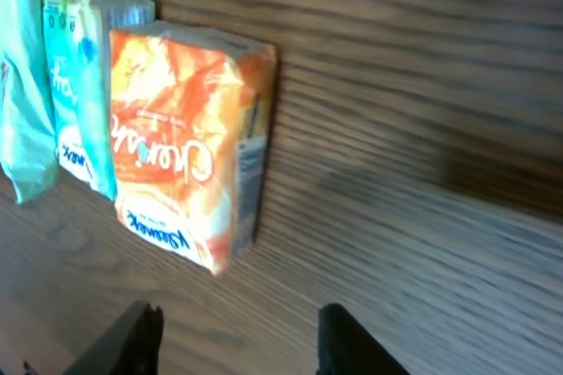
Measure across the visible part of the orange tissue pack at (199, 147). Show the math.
True size ≈ 5.3 cm
Endpoints: (111, 137), (264, 156)
Size in pixels = √((264 - 111)² + (156 - 137)²) = 154 px
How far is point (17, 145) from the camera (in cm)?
18.1
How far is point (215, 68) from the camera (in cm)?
12.1
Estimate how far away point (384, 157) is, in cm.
12.0
